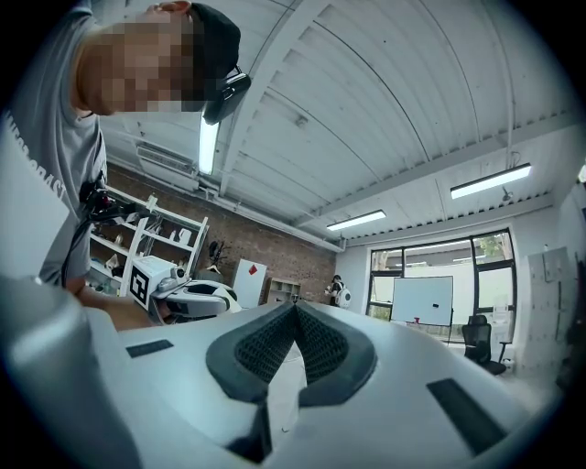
Point <292, 106> — depth in metres? Leave out the unit.
1.11

Estimate the distance from the camera to point <369, 247>. Measure in metres. Leave out the unit.
3.70

Which lies at the greater depth: point <236, 229> or point <316, 129>?
point <236, 229>

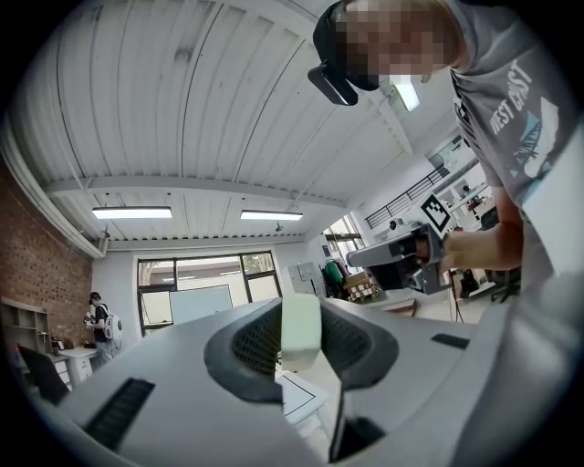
Point <213, 293> — depth in metres? Leave out the unit.
2.39

Estimate the distance from the camera to point <286, 207>. Measure in metres. Leave out the unit.
2.91

Which lies at the greater depth: point <321, 229> or point <180, 207>?
point <321, 229>

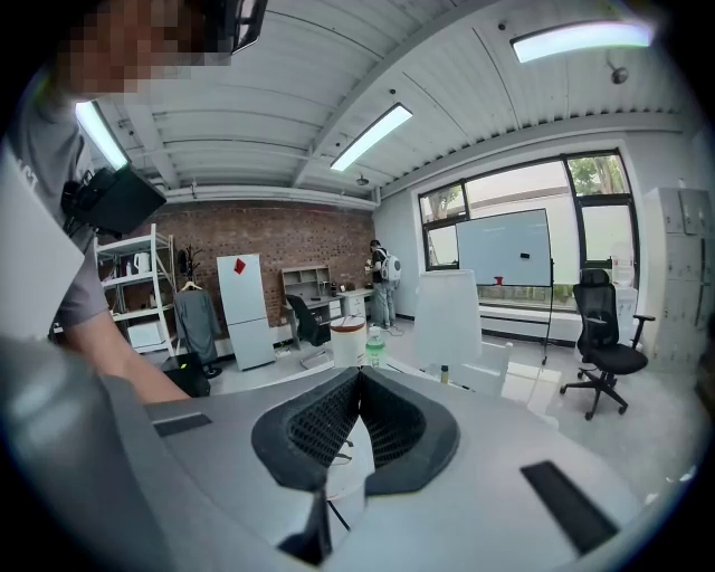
Point <478, 320> — depth in metres? Leave out the unit.
0.28

Estimate the distance from the camera to point <351, 283>. Measure in metres. Leave out the unit.
3.60

Which lies at the greater depth: point <410, 342> or point <451, 251>?
point <451, 251>

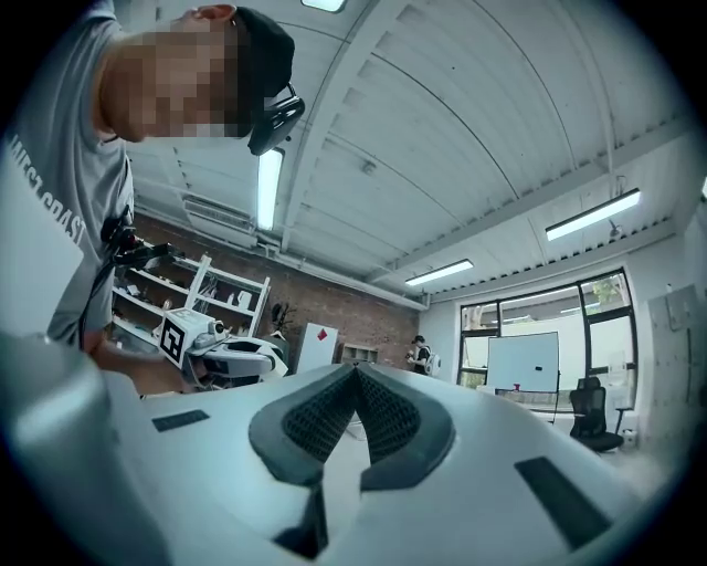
Point <485, 272> — depth in metres? Leave out the unit.
2.72

Estimate the distance from the camera to point <475, 326>. Measure in metres. Leave out the unit.
3.29

Which lies at the greater depth: point <373, 275> or point <297, 304>?
point <373, 275>

